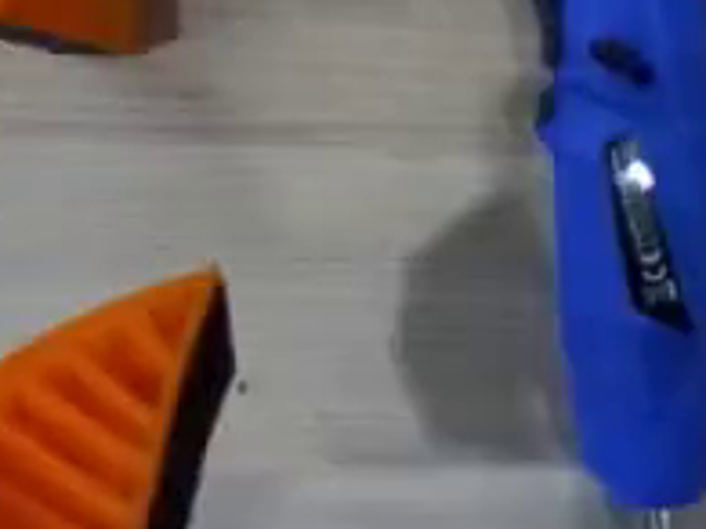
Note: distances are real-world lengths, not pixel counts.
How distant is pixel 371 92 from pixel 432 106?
1.8 centimetres

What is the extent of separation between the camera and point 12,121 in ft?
1.28

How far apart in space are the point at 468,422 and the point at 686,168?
0.10 m

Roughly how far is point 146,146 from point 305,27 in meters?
0.06

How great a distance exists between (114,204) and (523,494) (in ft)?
0.47

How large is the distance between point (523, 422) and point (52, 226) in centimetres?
14.5

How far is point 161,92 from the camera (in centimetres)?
38.2

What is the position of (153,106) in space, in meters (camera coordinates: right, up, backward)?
(-0.055, 0.044, -0.383)

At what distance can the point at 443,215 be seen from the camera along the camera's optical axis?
370 mm

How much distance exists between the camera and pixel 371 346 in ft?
1.24

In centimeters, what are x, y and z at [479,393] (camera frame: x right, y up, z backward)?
(3.6, -3.6, -37.3)

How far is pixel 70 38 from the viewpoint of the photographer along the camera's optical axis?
1.090 ft

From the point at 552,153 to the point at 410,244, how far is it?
0.06 m

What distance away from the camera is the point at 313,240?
14.88 inches

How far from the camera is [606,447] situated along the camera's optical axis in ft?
1.08

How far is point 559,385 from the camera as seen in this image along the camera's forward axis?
1.207 feet

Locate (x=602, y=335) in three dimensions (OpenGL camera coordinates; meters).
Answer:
(0.062, -0.018, -0.324)

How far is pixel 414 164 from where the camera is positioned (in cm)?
37.1
